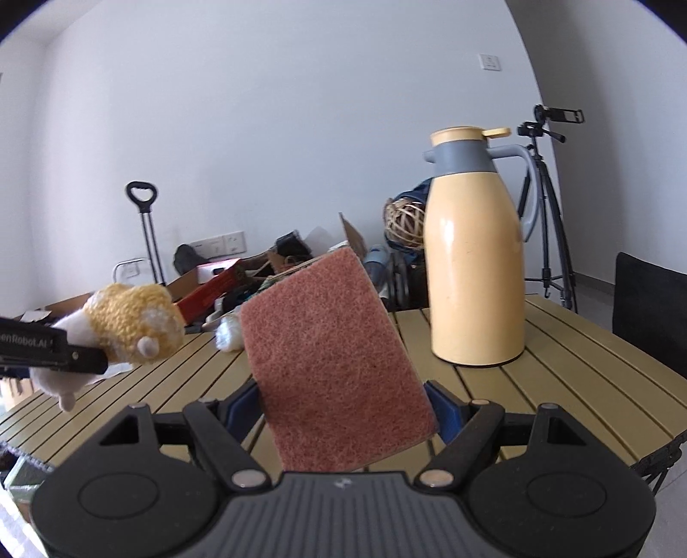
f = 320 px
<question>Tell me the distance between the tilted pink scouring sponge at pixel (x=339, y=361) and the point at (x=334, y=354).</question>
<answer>About 0.4 cm</answer>
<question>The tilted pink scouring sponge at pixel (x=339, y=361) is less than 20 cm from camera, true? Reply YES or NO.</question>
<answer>YES</answer>
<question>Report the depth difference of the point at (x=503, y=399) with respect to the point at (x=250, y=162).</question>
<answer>About -87.8 cm</answer>
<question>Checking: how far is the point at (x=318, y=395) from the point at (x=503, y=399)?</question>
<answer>About 27.9 cm</answer>
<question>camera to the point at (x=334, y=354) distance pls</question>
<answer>About 12.4 cm</answer>
